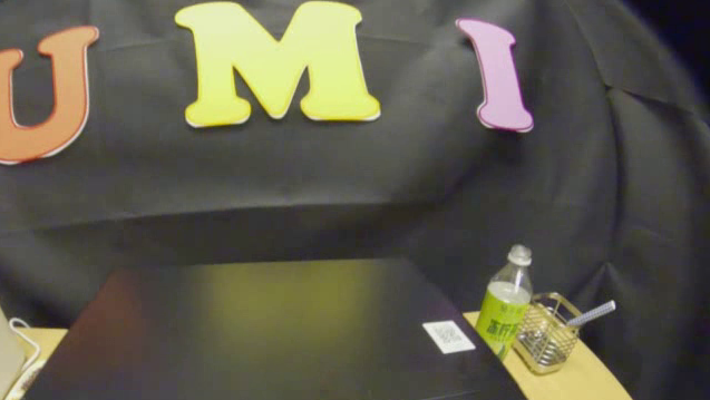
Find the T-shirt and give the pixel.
Not in frame.

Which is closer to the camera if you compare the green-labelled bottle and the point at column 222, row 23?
The green-labelled bottle.

